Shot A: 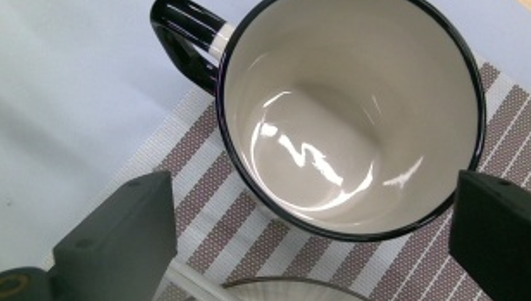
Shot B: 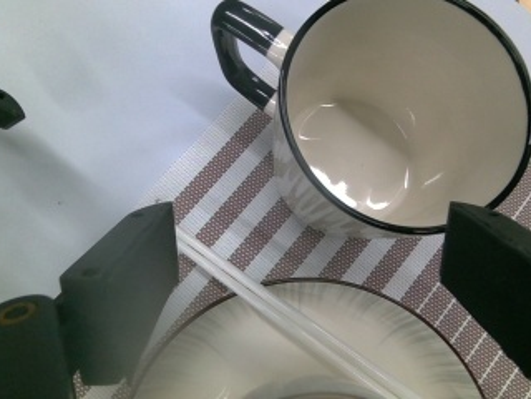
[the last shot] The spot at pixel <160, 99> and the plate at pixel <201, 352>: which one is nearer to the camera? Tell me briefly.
The plate at pixel <201, 352>, by the look of it.
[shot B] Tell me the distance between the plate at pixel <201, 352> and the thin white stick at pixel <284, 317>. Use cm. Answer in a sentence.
It's about 5.3cm.
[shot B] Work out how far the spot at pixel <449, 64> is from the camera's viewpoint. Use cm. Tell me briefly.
Approximately 14.8cm.
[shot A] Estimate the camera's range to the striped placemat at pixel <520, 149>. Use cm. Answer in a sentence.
It's about 22.0cm away.
